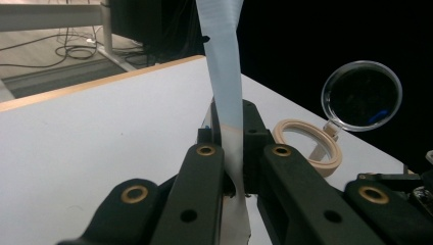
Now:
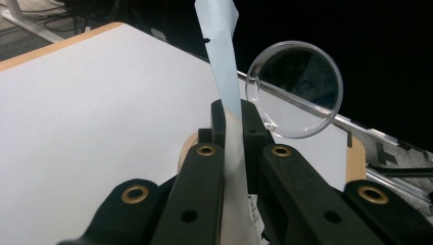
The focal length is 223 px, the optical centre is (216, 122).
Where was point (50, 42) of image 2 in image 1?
[126, 71]
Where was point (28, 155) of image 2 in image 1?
[150, 129]
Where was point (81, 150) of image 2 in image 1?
[183, 133]
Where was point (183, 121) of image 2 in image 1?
hidden
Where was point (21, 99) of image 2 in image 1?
[144, 95]
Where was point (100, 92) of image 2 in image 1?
[194, 99]
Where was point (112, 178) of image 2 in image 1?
hidden
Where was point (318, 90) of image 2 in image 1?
[380, 97]
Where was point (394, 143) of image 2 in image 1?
out of view
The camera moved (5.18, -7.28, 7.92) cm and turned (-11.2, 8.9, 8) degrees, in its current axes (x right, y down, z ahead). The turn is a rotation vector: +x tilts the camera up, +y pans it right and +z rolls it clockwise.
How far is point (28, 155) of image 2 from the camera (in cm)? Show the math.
In image 1: (150, 129)
Lens distortion: small
With the camera's turn undone = (150, 129) rotated by (11.2, -8.9, -8) degrees = (108, 97)
Disparity in x = 108 - 28 = 80 px
Pixels from centre = 108 - 216 = -108 px
Depth = (focal length * move right - pixels from centre * move ahead) / disparity = (223 * 5.18 - (-108) * 7.92) / 80 = (1155.14 - (-855.36)) / 80 = 2010.5 / 80 = 25.1 cm
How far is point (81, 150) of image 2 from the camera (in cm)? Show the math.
In image 1: (183, 133)
Lens distortion: small
With the camera's turn undone = (183, 133) rotated by (11.2, -8.9, -8) degrees = (145, 96)
Disparity in x = 145 - 81 = 64 px
Pixels from centre = 145 - 216 = -71 px
Depth = (focal length * move right - pixels from centre * move ahead) / disparity = (223 * 5.18 - (-71) * 7.92) / 64 = (1155.14 - (-562.32)) / 64 = 1717.46 / 64 = 26.8 cm
